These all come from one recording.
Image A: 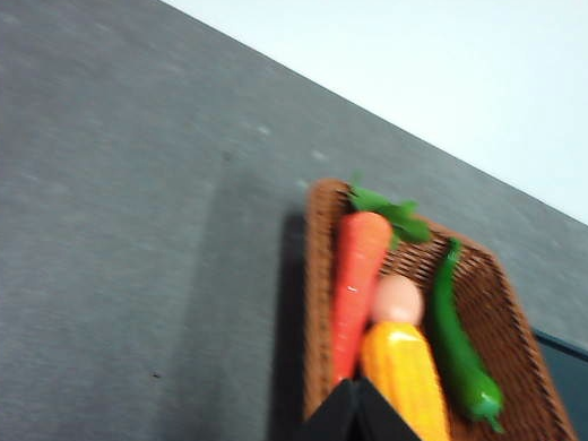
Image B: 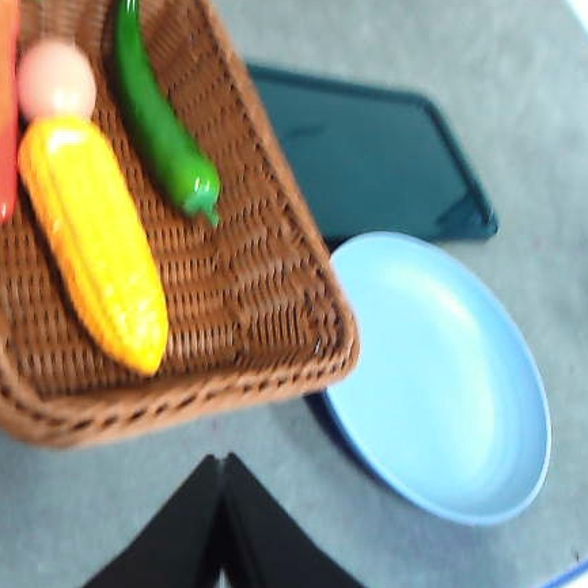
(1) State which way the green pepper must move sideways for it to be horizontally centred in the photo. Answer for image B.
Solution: right
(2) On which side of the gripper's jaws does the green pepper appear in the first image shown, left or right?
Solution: right
